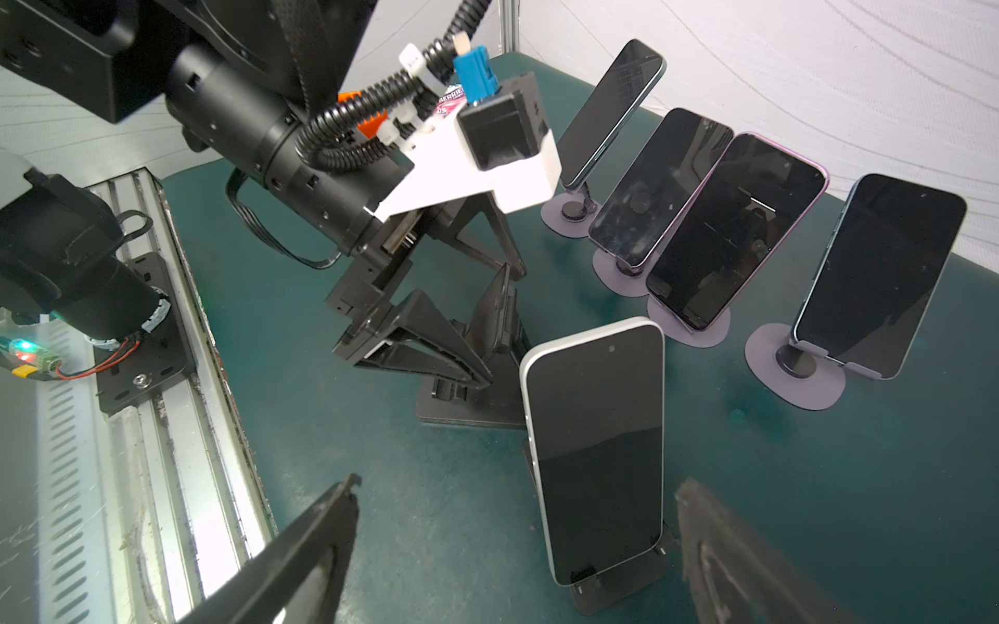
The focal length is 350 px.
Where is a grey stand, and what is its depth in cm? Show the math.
Position in the image: (570, 209)
Endpoints: (551, 229), (593, 201)
Apparent span = √((593 - 551)² + (229 - 201)²) = 50 px
True span ≈ 6.6 cm
Depth = focal length · true span / apparent span = 350 · 6.6 / 50 = 46.2 cm
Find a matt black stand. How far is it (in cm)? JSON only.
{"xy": [601, 590], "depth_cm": 23.5}
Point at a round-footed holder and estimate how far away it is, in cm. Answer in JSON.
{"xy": [813, 393], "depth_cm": 31.8}
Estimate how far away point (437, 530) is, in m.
0.262
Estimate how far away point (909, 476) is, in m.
0.279
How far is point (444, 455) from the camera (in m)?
0.294
